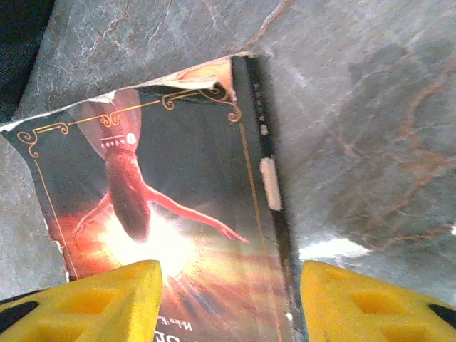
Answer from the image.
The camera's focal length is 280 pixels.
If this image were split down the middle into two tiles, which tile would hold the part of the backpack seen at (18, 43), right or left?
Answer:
Left.
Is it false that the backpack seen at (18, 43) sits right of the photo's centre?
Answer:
Yes.
